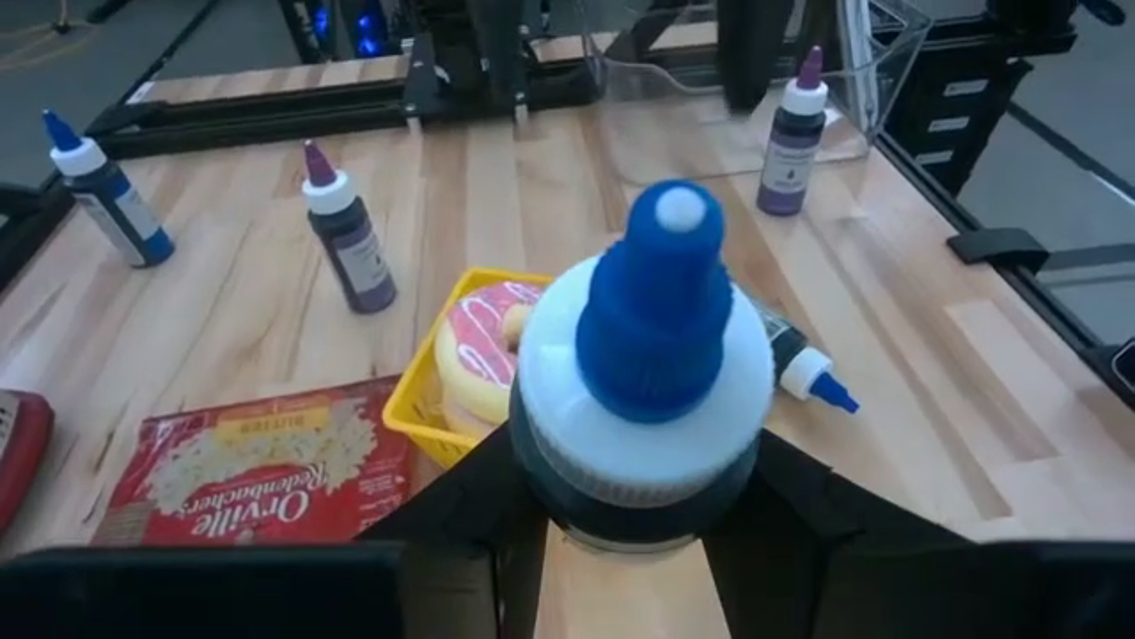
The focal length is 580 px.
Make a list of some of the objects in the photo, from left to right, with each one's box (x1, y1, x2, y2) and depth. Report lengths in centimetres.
red popcorn packet: [92, 376, 411, 545]; 30.5 cm
purple capped bottle: [301, 140, 397, 314]; 34.8 cm
yellow plastic basket: [383, 268, 552, 469]; 28.1 cm
pink frosted donut: [434, 282, 543, 438]; 27.4 cm
clear plastic bin: [583, 0, 931, 185]; 45.0 cm
purple capped bottle: [757, 46, 828, 217]; 40.2 cm

